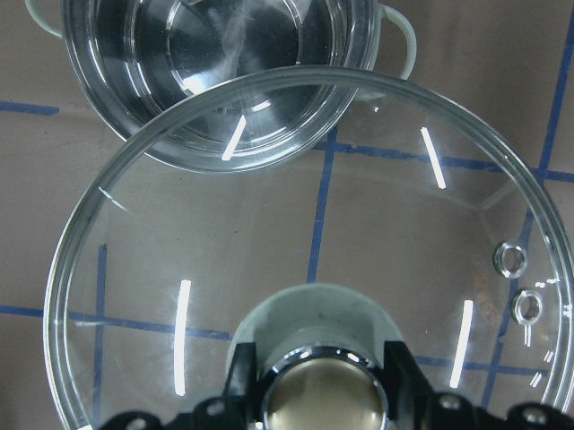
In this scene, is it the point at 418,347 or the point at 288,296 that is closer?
the point at 288,296

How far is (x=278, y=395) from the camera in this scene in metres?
0.130

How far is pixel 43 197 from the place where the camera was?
0.478 m

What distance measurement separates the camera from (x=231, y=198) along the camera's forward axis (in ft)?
1.552

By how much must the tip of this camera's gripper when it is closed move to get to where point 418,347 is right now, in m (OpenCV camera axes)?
(0.144, 0.101, 0.341)

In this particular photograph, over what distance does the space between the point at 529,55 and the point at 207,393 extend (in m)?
0.532

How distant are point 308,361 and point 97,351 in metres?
0.461

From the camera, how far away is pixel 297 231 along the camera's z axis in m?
0.478

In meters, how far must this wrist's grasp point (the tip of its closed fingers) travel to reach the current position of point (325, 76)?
0.121

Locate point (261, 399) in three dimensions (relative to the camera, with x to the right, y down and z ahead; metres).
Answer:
(-0.009, 0.058, 0.132)

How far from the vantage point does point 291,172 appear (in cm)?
46.7

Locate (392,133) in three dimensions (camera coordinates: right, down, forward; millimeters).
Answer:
(114, -89, 458)

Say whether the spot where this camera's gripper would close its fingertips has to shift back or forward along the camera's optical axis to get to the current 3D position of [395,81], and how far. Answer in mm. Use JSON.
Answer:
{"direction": "forward", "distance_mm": 24}

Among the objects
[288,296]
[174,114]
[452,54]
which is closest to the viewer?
[288,296]

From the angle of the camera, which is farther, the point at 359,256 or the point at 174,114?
the point at 359,256

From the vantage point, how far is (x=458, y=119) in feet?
0.623

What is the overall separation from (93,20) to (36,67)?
6.78 inches

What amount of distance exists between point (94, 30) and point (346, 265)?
1.114 feet

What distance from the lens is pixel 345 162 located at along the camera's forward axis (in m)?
0.464

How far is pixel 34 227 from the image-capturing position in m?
0.484

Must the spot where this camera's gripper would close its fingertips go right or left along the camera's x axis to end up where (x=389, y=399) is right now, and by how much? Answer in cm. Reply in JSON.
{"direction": "right", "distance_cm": 2.3}

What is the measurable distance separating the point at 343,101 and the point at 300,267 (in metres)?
0.220

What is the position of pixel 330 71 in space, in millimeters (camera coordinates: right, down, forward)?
(18, -63, 184)

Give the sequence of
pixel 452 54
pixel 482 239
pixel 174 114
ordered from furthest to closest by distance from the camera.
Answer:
pixel 482 239 > pixel 452 54 > pixel 174 114

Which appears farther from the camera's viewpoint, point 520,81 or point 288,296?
point 520,81

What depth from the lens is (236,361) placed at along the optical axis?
0.459ft

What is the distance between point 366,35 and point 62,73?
1.100 ft
